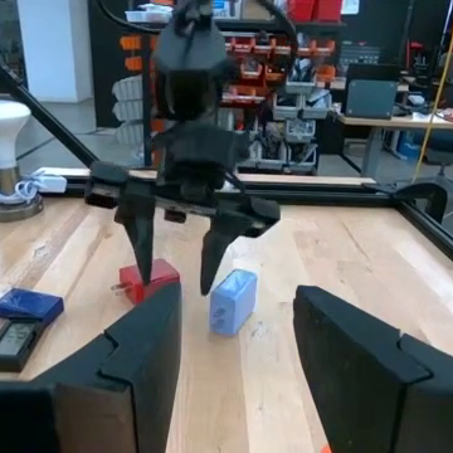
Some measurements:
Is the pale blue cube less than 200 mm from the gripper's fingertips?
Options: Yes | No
No
